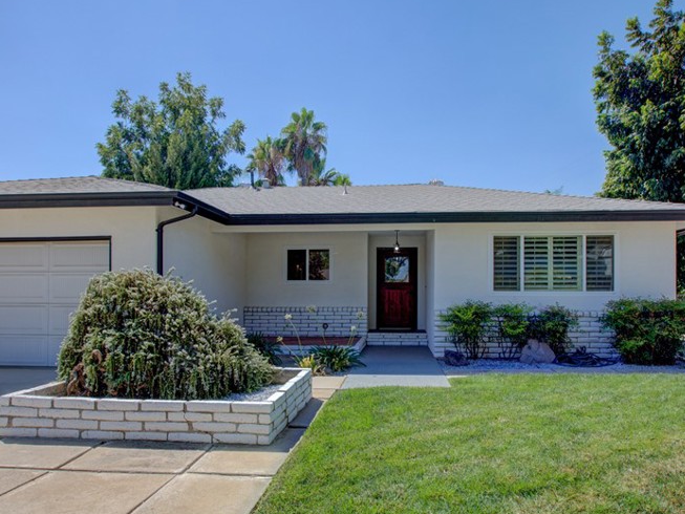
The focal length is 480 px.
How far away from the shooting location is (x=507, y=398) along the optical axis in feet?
19.3

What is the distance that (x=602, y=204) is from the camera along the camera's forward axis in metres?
10.1

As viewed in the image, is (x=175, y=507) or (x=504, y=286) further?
(x=504, y=286)

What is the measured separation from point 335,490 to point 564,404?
3.48 meters

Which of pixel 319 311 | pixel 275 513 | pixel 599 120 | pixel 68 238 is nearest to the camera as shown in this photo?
pixel 275 513

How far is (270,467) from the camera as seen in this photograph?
397 centimetres

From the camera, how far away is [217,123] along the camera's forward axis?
30.6 metres

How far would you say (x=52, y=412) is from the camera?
15.9ft

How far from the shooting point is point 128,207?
832cm

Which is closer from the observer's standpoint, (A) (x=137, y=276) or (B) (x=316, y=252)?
(A) (x=137, y=276)

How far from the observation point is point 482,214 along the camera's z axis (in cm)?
944

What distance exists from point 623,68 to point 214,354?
19173 millimetres

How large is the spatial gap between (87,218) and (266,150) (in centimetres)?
2319

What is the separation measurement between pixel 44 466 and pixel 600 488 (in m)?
4.44

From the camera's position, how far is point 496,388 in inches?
256

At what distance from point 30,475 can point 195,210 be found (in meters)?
5.44

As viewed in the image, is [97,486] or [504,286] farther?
[504,286]

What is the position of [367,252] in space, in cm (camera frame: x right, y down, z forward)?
(67, -9, 1258)

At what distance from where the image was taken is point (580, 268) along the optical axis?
990cm

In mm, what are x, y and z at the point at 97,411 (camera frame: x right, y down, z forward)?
(-2472, 1568, 4770)

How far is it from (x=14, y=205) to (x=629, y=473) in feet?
30.8

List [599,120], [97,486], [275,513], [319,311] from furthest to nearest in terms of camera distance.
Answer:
[599,120] > [319,311] > [97,486] > [275,513]

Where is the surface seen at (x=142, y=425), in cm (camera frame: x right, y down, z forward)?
(-201, 170, 474)
